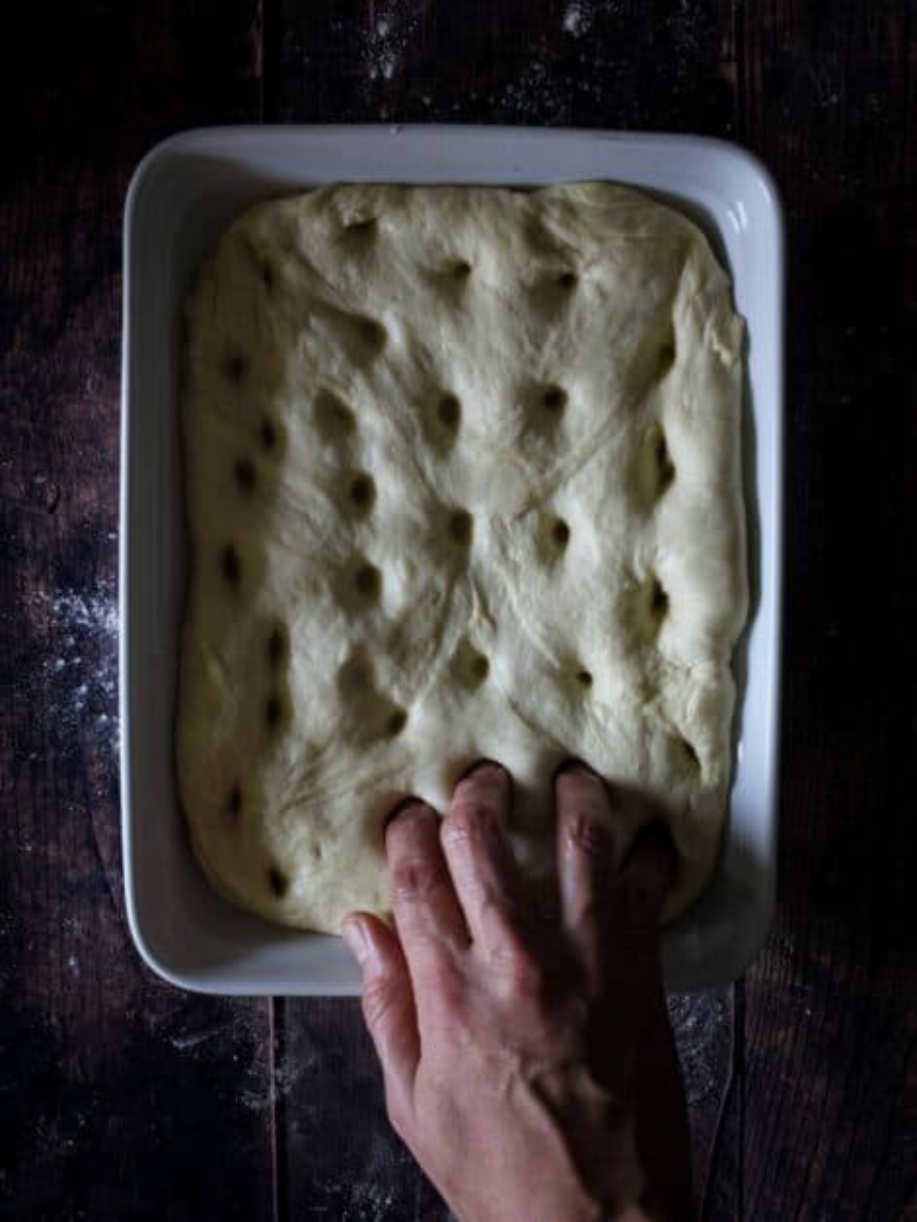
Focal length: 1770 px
I'm wondering whether the bread dough near (452,522) is less wide than 10 centimetres. no
For my lab report, what is the width of the white baking dish? [centimeters] 24.4
